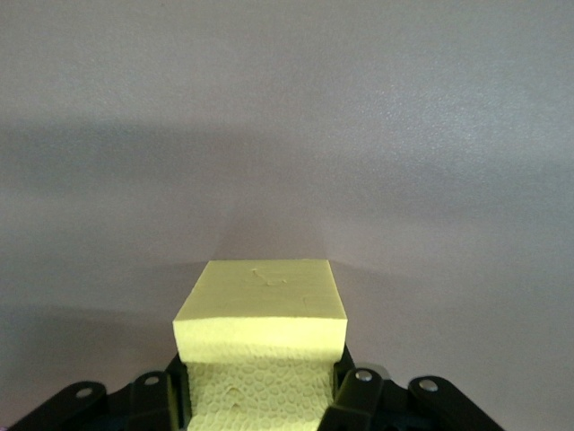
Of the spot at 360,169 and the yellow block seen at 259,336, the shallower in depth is the yellow block seen at 259,336.
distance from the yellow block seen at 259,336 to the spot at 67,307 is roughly 12.3cm
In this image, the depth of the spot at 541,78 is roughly 15.8cm.
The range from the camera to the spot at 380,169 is 16.7cm.
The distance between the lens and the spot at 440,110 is 16.1cm.
